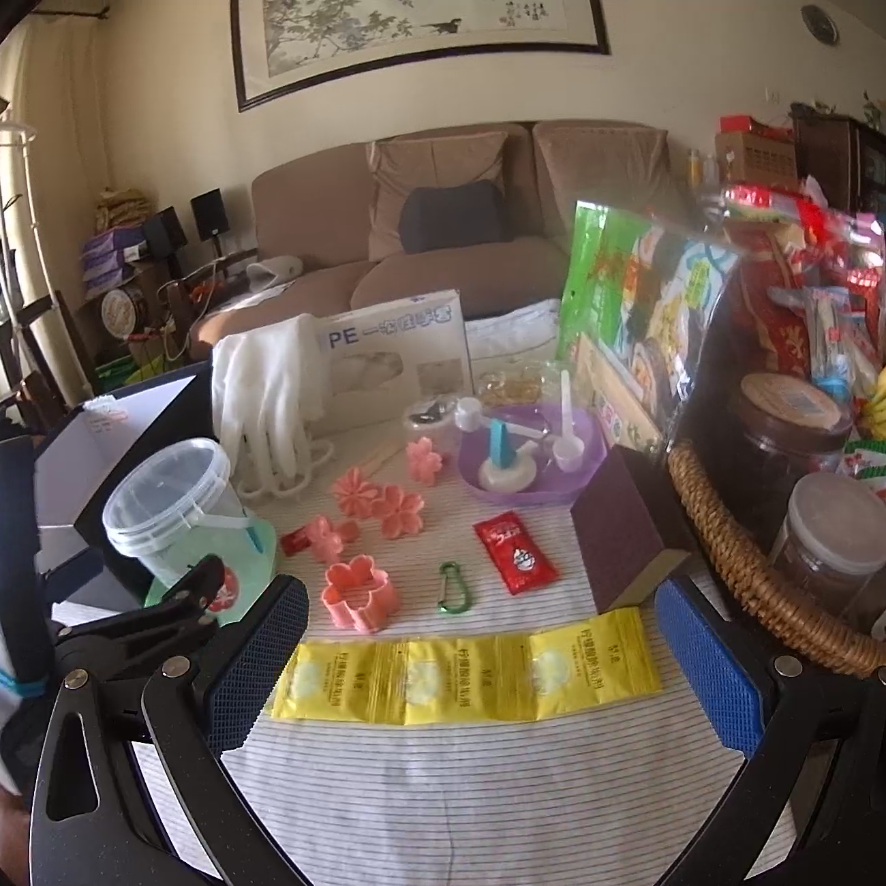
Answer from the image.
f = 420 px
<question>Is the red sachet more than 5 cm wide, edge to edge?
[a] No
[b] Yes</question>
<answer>[a]</answer>
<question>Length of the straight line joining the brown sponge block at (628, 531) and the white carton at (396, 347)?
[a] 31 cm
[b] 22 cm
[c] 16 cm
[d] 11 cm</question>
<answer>[a]</answer>
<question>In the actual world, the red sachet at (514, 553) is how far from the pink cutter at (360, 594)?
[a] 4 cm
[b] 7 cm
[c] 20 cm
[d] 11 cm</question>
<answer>[d]</answer>
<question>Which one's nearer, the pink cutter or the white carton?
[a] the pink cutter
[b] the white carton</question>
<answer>[a]</answer>
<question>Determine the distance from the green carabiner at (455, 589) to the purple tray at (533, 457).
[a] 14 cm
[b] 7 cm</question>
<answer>[a]</answer>
